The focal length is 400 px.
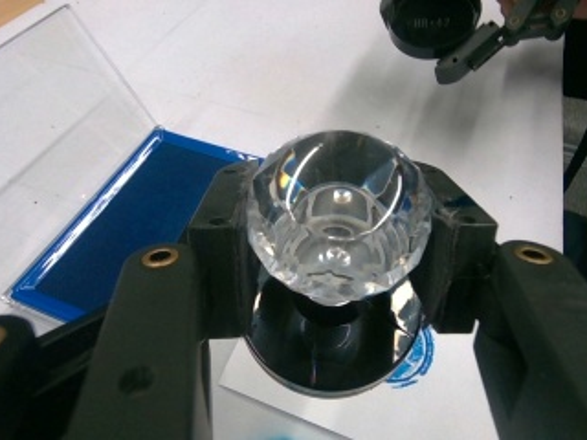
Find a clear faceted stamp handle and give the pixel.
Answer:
[336, 220]

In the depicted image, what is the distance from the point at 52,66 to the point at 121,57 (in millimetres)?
140

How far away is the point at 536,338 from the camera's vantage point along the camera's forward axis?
59 mm

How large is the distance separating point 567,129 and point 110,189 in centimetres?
141.7

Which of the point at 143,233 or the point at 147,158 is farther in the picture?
the point at 147,158

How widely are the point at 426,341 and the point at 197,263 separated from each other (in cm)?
15.6

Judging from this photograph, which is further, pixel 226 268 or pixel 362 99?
pixel 362 99

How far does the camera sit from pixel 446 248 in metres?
0.082

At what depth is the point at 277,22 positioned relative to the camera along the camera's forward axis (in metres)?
0.383

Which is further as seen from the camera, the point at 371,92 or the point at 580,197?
the point at 580,197

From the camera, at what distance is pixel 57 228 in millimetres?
245

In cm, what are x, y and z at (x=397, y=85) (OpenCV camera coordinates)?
(8.5, -11.0, 32.3)

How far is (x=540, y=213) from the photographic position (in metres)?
0.245

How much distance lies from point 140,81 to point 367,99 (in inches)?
7.35

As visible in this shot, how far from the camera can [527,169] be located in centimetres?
26.6

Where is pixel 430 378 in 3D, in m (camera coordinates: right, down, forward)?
(0.066, 0.076, 0.188)

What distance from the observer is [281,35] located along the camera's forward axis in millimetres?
370

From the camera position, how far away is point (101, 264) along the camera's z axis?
212 mm
